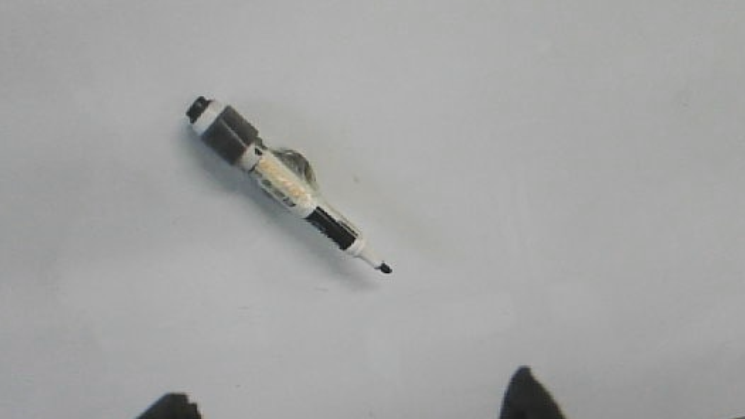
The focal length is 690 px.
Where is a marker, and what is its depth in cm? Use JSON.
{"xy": [283, 174], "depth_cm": 35.7}
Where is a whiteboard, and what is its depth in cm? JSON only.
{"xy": [567, 157], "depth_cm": 39.5}
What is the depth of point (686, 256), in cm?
43.3
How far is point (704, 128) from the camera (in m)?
0.396
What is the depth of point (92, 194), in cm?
37.2
